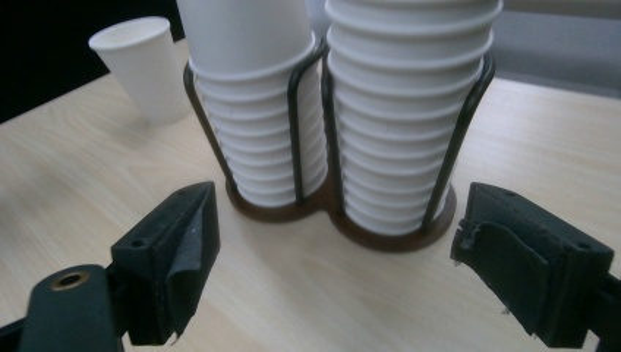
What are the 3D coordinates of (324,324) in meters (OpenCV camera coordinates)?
(0.010, 0.099, 0.211)

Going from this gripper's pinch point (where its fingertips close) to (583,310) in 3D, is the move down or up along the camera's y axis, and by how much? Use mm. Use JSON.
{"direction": "down", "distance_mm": 21}

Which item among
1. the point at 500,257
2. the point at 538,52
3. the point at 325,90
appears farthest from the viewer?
the point at 538,52

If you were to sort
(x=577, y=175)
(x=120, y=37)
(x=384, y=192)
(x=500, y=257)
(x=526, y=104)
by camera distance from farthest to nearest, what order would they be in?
(x=120, y=37) → (x=526, y=104) → (x=577, y=175) → (x=384, y=192) → (x=500, y=257)

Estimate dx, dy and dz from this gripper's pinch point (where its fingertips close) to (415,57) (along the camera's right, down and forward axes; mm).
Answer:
(40, -61, 35)

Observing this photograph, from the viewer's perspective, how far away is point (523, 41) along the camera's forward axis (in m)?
1.790

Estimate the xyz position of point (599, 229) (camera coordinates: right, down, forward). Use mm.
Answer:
(216, 40, 235)

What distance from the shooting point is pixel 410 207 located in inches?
8.65

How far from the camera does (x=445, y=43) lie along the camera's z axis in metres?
0.143

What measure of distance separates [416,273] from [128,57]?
35.9 cm

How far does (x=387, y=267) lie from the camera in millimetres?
235

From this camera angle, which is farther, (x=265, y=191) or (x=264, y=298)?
(x=265, y=191)

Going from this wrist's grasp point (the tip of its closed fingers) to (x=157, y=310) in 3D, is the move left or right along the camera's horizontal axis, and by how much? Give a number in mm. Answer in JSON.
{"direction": "left", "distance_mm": 40}

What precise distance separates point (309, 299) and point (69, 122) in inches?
17.69

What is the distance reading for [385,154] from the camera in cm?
18.9

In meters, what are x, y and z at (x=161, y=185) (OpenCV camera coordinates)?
(-0.155, 0.010, 0.334)

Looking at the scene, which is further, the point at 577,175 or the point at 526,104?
the point at 526,104

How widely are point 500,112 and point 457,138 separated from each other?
0.706 feet

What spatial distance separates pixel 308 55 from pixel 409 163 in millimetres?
94

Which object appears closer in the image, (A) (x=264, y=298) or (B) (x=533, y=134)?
(A) (x=264, y=298)

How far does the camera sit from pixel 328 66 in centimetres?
17.7

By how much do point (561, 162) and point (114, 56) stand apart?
18.09 inches

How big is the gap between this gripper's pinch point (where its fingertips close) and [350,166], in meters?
0.102

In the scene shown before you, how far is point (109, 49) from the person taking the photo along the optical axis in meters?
0.336

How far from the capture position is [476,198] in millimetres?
90

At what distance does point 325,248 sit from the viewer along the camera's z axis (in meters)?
0.254

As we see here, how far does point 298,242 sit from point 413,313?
101 millimetres
